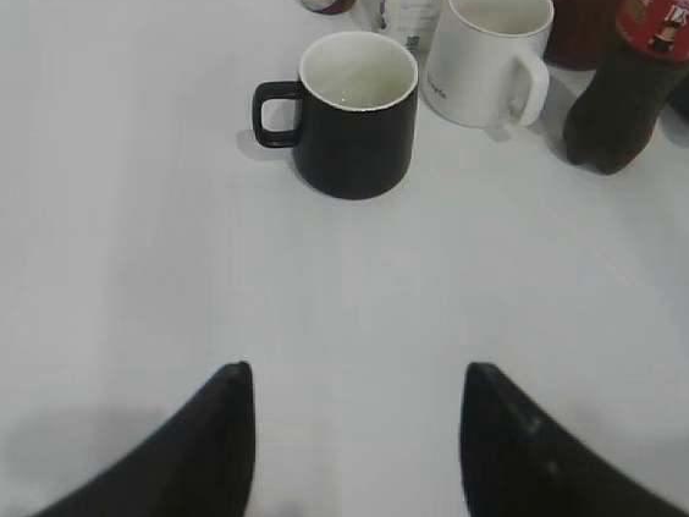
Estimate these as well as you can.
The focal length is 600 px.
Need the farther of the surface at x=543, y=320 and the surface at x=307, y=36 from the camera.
surface at x=307, y=36
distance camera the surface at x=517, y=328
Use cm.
38.5
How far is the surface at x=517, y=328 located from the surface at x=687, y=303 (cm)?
11.8
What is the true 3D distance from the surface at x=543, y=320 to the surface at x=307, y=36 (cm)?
33.0
